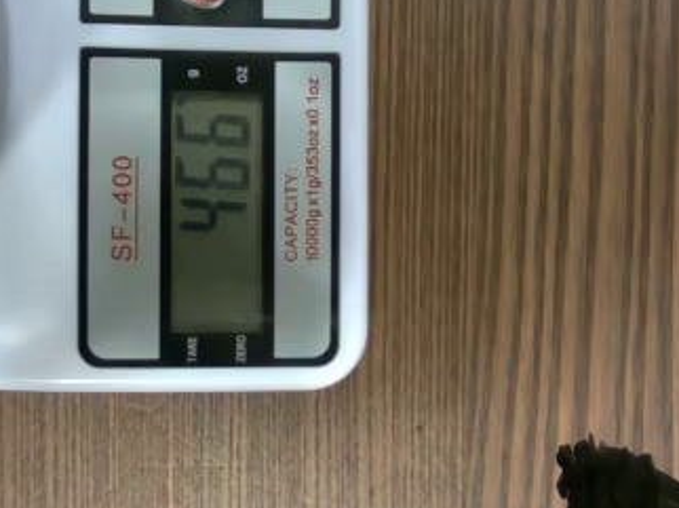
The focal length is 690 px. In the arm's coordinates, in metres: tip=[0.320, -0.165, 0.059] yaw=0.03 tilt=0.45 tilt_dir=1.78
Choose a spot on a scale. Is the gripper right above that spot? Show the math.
Scale: at (201, 127)
Where the gripper would land: (283, 386)
Error right in the picture ≈ -0.017 m
Error up in the picture ≈ 0.057 m
Picture right, in the arm's axes = (cos(yaw), sin(yaw)) = (cos(0.03), sin(0.03)) = (1.000, 0.030)
Picture up, in the arm's axes = (-sin(yaw), cos(yaw)) = (-0.030, 1.000)
Move = error right × picture right + error up × picture up = -0.017 × (1.000, 0.030) + 0.057 × (-0.030, 1.000) = (-0.019, 0.056) m
Goal = tip + move = (0.320, -0.165) + (-0.019, 0.056) = (0.301, -0.109) m
Distance to move = √((-0.019)² + 0.056²) = 0.059 m
Lined up (within 0.02 m)? 0.059 ≥ 0.02, so no
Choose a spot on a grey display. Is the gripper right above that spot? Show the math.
Grey display: at (218, 199)
Where the gripper would land: (283, 386)
Error right in the picture ≈ -0.014 m
Error up in the picture ≈ 0.040 m
Picture right, in the arm's axes = (cos(yaw), sin(yaw)) = (cos(0.03), sin(0.03)) = (1.000, 0.030)
Picture up, in the arm's axes = (-sin(yaw), cos(yaw)) = (-0.030, 1.000)
Move = error right × picture right + error up × picture up = -0.014 × (1.000, 0.030) + 0.040 × (-0.030, 1.000) = (-0.015, 0.040) m
Goal = tip + move = (0.320, -0.165) + (-0.015, 0.040) = (0.305, -0.125) m
Distance to move = √((-0.015)² + 0.040²) = 0.043 m
Lined up (within 0.02 m)? 0.043 ≥ 0.02, so no
